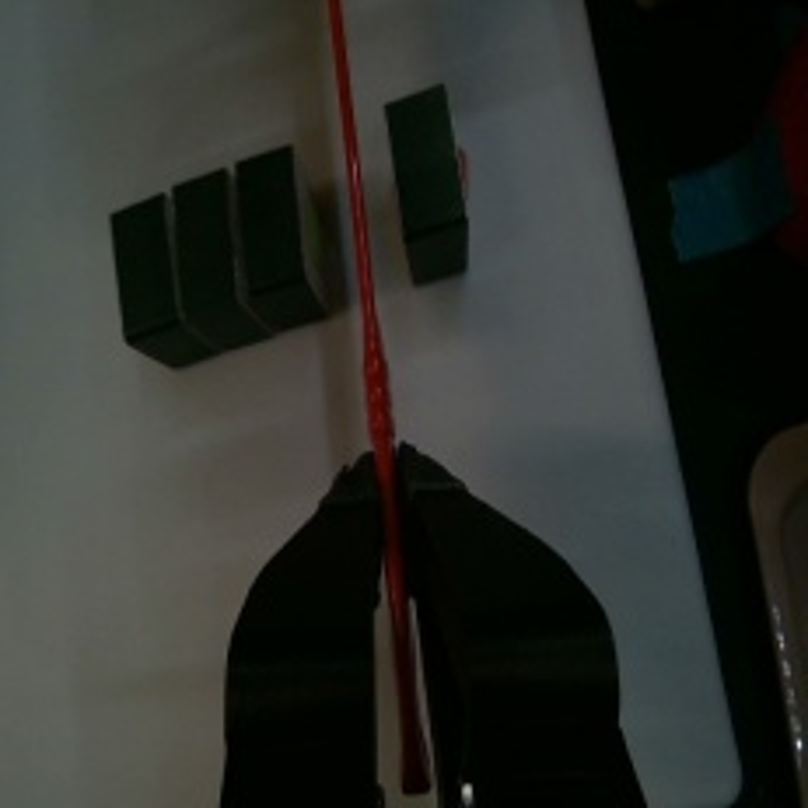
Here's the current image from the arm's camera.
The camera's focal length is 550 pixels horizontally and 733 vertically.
Estimate the camera's range to the lone block. Roughly is fine. Write numbers in words.
Answer:
seventeen centimetres
Do you know how wide the lone block is? Roughly is fine. Write numbers in words.
Answer:
two centimetres
